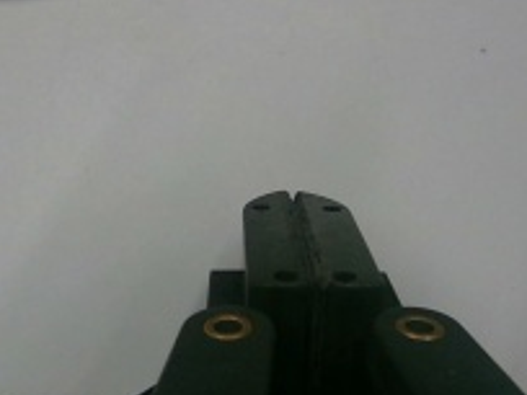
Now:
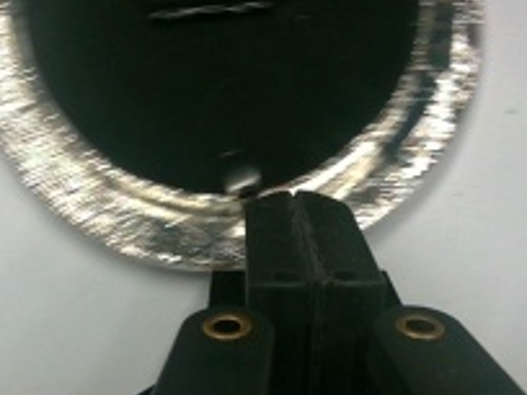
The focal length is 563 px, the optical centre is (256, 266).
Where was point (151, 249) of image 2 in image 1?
moved
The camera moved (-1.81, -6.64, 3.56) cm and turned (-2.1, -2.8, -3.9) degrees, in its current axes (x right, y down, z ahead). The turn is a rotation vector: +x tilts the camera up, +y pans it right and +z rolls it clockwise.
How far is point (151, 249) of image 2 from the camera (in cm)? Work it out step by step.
Match in image 1: it moved, so can't triangulate
Depth: about 11.1 cm
